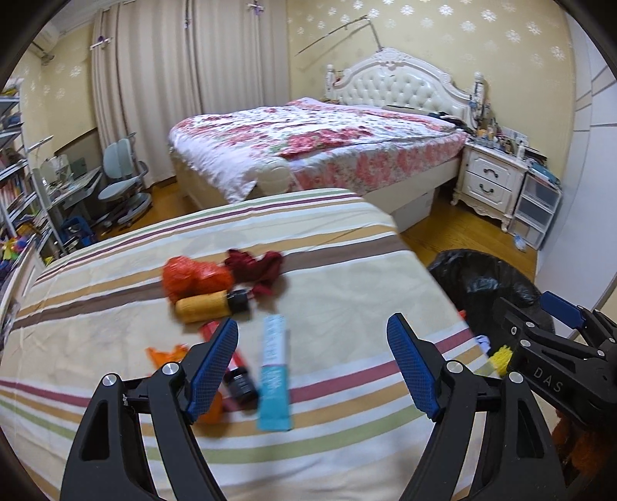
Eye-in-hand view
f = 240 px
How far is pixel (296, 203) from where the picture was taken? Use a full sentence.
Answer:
From where the picture was taken, pixel (296, 203) is about 37.3 centimeters away.
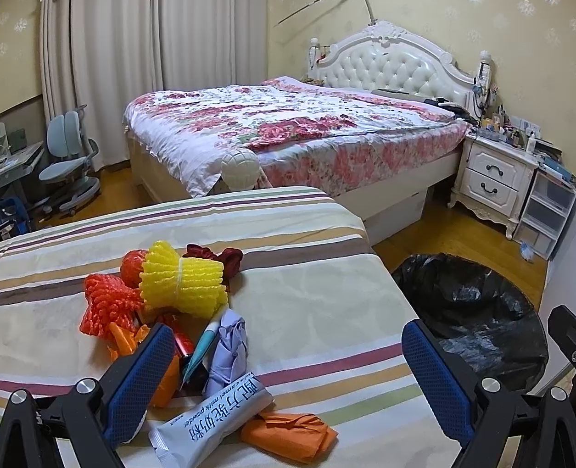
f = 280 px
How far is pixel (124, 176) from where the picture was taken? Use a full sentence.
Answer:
From where the picture was taken, pixel (124, 176) is about 227.9 centimeters away.
